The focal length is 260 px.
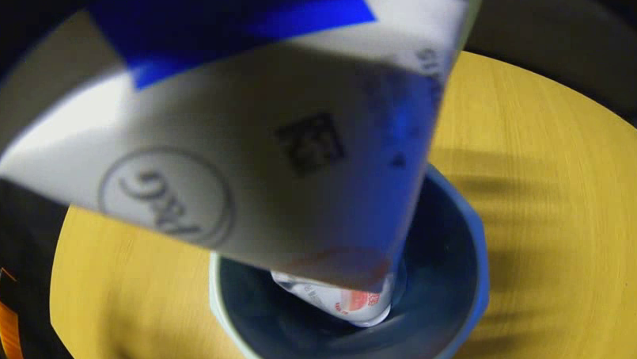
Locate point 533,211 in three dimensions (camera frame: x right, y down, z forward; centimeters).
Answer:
(18.8, 2.0, 16.3)

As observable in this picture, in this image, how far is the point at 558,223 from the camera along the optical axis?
0.488ft

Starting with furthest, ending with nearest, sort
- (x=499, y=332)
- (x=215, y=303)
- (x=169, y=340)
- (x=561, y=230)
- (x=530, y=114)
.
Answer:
1. (x=530, y=114)
2. (x=169, y=340)
3. (x=561, y=230)
4. (x=499, y=332)
5. (x=215, y=303)

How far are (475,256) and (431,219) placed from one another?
25 millimetres

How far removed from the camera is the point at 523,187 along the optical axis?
0.175 meters

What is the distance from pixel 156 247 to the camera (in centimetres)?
22.5

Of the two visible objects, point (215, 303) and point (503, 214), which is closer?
point (215, 303)

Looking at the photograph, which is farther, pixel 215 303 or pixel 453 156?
pixel 453 156

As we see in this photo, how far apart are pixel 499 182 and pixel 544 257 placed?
8.6cm

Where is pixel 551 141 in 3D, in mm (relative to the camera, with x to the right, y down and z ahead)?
(249, -67, 189)

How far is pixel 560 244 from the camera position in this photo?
0.457 ft

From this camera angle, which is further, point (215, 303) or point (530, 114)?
point (530, 114)

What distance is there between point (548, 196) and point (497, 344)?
0.158m

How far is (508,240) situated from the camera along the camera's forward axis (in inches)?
6.27

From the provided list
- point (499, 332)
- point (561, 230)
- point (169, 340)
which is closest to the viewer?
point (499, 332)

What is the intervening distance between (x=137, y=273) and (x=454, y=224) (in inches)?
12.32

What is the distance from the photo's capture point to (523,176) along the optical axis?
180 mm

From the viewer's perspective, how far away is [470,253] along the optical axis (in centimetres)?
5.8

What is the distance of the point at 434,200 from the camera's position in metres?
0.073

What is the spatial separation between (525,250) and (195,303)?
295 mm

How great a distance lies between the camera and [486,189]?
18.4 centimetres

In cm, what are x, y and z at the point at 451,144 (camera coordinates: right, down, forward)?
(12.0, -4.2, 21.1)

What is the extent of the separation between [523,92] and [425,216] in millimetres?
309
